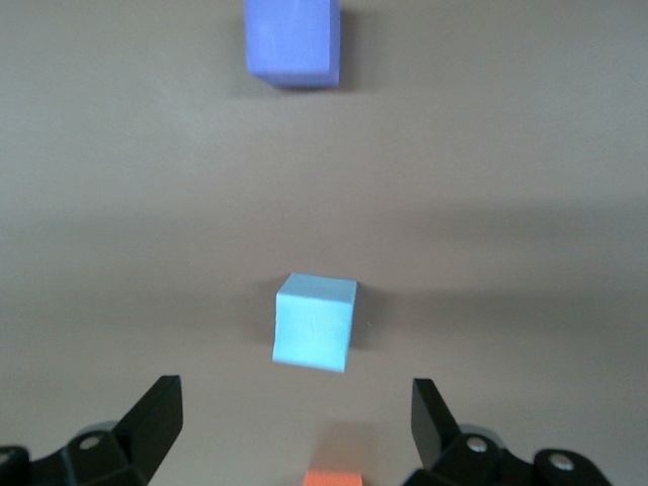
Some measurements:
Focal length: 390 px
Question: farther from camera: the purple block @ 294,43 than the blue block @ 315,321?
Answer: No.

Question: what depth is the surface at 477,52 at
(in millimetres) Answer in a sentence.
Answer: The z-distance from the camera to the surface at 477,52 is 311 millimetres.

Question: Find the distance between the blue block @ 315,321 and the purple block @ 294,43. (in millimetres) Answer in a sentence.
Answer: Measured in 3D, the distance from the blue block @ 315,321 to the purple block @ 294,43 is 207 millimetres.

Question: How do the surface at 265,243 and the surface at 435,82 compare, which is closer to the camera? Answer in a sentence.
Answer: Weighing the surface at 265,243 against the surface at 435,82 for camera distance, the nearer is the surface at 435,82.

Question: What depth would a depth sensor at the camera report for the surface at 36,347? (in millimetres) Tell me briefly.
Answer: The surface at 36,347 sits 429 millimetres from the camera.

